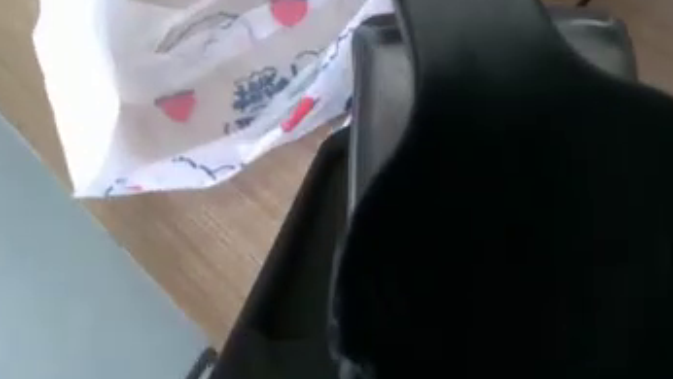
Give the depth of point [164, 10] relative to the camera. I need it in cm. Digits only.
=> 49.6
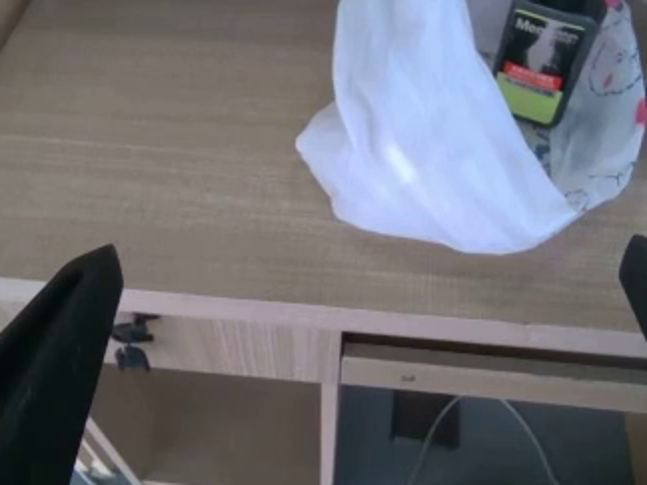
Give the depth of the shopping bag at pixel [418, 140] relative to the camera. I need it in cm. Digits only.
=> 40.1
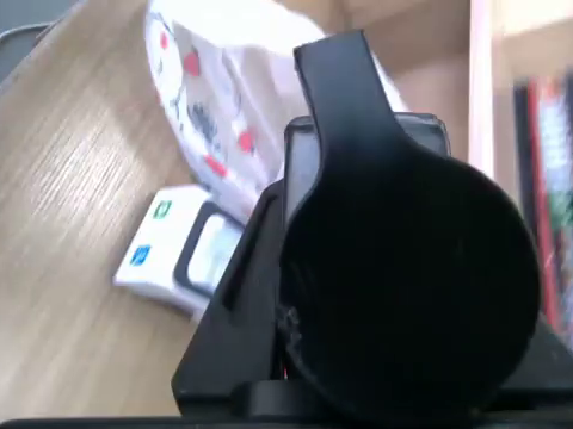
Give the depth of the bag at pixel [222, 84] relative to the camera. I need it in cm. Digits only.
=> 46.3
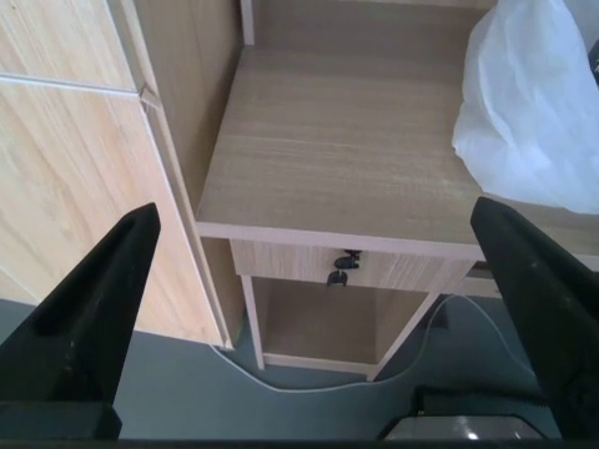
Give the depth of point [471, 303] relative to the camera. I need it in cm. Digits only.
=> 114.6
